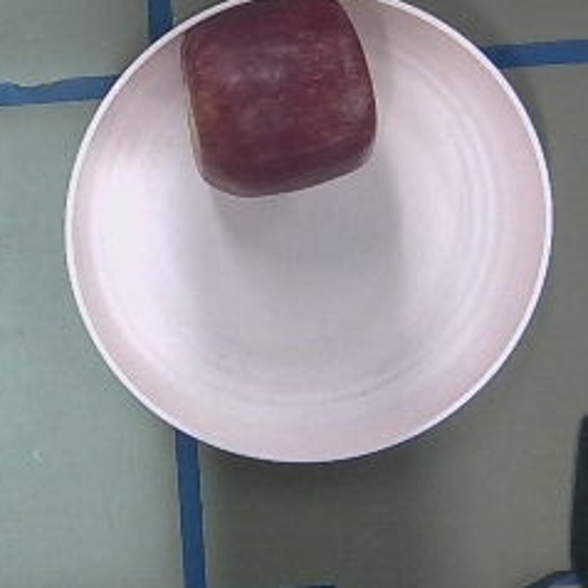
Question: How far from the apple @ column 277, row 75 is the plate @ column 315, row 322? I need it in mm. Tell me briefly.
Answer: The distance is about 139 millimeters.

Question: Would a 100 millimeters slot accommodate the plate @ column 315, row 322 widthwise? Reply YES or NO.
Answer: NO

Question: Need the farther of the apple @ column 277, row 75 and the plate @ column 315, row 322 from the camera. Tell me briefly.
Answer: The plate is the more distant one.

